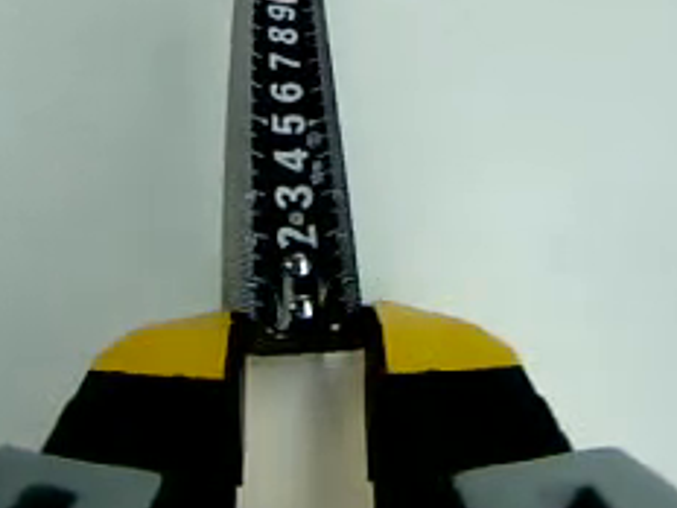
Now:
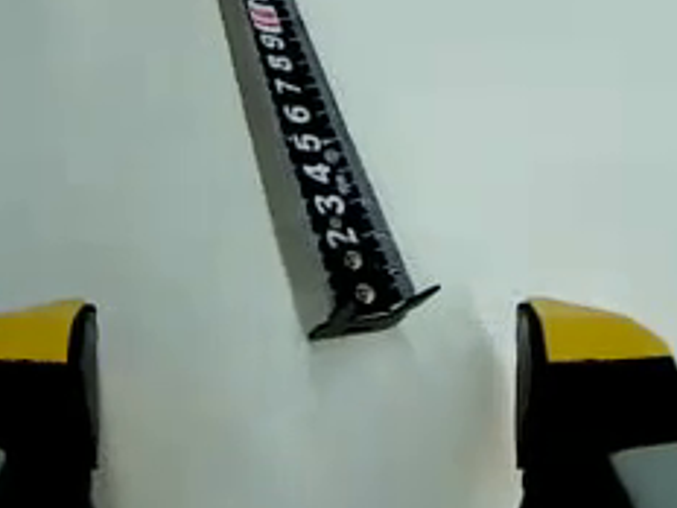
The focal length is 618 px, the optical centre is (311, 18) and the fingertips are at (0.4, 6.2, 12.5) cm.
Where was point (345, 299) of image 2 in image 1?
[277, 306]
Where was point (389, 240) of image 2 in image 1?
[349, 243]
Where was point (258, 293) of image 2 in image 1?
[189, 277]
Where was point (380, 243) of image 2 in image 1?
[340, 246]
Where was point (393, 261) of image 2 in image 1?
[349, 269]
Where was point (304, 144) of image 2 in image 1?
[285, 126]
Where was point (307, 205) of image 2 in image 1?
[260, 196]
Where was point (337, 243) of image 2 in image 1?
[288, 243]
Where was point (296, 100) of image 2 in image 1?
[289, 76]
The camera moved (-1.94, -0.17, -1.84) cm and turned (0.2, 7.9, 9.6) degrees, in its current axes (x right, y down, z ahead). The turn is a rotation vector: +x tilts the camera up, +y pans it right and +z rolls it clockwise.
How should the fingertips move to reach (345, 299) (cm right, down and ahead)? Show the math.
Match in image 1: (277, 306)
Lens distortion: large, but it has little effect on this depth
With the camera's turn undone = (277, 306) rotated by (-0.2, -7.9, -9.6) degrees = (240, 321)
Disparity in x = 240 - 345 = -105 px
Pixels from centre = 240 - 311 = -71 px
Depth = (focal length · move right - pixels from centre · move ahead) / disparity = (618 · (-1.94) - (-71) · (-1.84)) / (-105) = (-1198.92 - 130.64) / (-105) = -1329.56 / (-105) = 12.7 cm
Right of the camera ≈ 0.8 cm
Down from the camera ≈ 6.2 cm
Offset = (right, down, depth) - fingertips = (0.8, 6.2, 12.7) - (0.4, 6.2, 12.5) = (0.4, 0.0, 0.2) cm
Between the fingers? yes
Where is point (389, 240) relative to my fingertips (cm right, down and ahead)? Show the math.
Match in image 1: (349, 243)
Lens distortion: small
With the camera's turn undone = (349, 243) rotated by (-0.2, -7.9, -9.6) degrees = (301, 242)
Disparity in x = 301 - 389 = -88 px
Pixels from centre = 301 - 311 = -10 px
Depth = (focal length · move right - pixels from centre · move ahead) / disparity = (618 · (-1.94) - (-10) · (-1.84)) / (-88) = (-1198.92 - 18.4) / (-88) = -1217.32 / (-88) = 13.8 cm
Right of the camera ≈ 1.8 cm
Down from the camera ≈ 5.3 cm
Offset = (right, down, depth) - fingertips = (1.8, 5.3, 13.8) - (0.4, 6.2, 12.5) = (1.4, -0.9, 1.3) cm
Between the fingers? maybe
